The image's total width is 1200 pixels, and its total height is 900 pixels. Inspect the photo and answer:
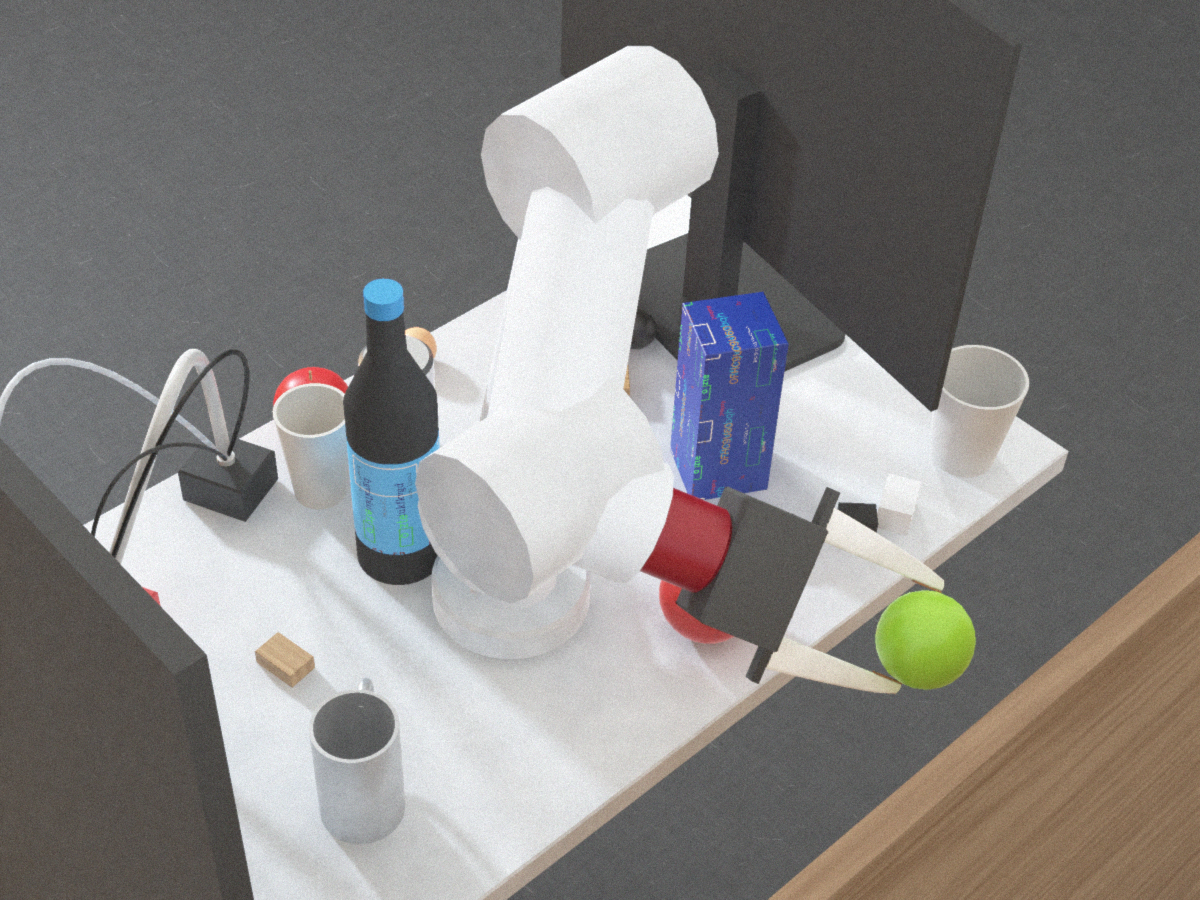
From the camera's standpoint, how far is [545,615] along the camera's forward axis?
1.515m

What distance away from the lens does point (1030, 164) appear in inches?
126.86

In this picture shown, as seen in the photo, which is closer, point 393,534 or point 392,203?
point 393,534

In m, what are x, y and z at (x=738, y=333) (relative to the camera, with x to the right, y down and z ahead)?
(0.118, -0.099, 1.550)

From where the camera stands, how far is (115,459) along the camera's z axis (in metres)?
2.642

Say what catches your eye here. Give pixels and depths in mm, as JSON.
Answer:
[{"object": "mug", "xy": [363, 784], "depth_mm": 1341}]

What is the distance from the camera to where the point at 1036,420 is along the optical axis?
108.83 inches

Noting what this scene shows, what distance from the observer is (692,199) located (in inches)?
69.15

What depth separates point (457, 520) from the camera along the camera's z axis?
1085 millimetres

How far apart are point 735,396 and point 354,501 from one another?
0.338 metres

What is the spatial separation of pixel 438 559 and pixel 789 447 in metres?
0.366

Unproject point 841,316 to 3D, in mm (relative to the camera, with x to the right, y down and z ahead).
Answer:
(220, -122, 1662)

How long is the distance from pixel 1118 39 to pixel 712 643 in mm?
2371

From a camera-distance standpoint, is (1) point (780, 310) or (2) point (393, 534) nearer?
(2) point (393, 534)

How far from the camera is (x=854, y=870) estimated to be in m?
0.946

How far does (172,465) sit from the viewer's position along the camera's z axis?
263.7 centimetres

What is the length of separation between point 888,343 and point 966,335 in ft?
4.349

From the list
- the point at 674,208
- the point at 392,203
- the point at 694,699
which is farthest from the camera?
the point at 392,203
